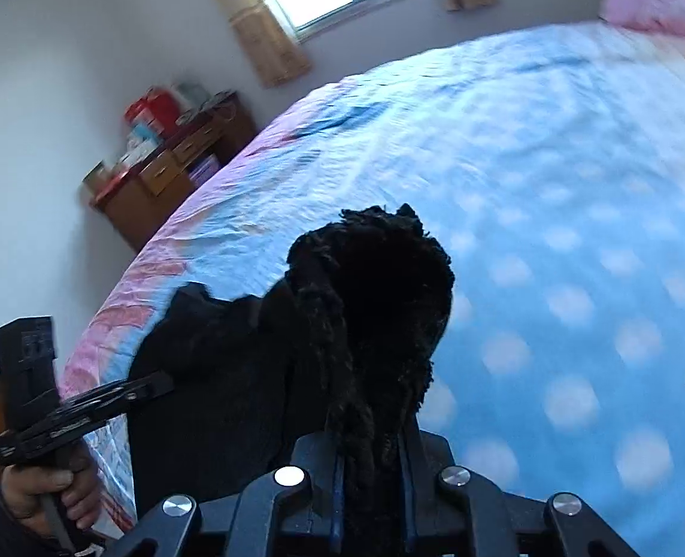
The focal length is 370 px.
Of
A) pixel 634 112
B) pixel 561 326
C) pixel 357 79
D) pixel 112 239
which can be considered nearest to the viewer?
pixel 561 326

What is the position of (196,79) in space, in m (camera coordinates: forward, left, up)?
(2.441, 1.165, 1.581)

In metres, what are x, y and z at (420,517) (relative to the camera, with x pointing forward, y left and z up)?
(0.062, -0.015, -0.048)

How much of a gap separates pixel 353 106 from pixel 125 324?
0.751 m

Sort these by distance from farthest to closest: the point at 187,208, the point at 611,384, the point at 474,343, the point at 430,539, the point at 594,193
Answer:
1. the point at 187,208
2. the point at 594,193
3. the point at 474,343
4. the point at 611,384
5. the point at 430,539

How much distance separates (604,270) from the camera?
21.9cm

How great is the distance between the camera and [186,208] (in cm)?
81.8

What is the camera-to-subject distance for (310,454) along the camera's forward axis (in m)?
0.085

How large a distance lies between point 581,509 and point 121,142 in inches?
113.82

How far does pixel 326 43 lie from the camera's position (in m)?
2.055

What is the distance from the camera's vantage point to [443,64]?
36.70 inches

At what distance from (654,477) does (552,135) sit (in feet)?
1.322

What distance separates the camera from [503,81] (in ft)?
2.003

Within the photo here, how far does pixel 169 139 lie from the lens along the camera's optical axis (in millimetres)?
1996

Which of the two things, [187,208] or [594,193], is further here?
[187,208]

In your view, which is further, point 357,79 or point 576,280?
point 357,79

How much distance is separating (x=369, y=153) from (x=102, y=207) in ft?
7.048

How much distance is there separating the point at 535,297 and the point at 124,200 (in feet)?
7.403

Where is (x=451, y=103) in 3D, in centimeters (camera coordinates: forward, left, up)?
(61.8, -19.9, 33.4)

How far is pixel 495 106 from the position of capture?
1.712 feet

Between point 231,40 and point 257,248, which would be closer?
point 257,248

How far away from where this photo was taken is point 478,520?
5.6cm

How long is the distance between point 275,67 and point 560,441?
8.351 feet
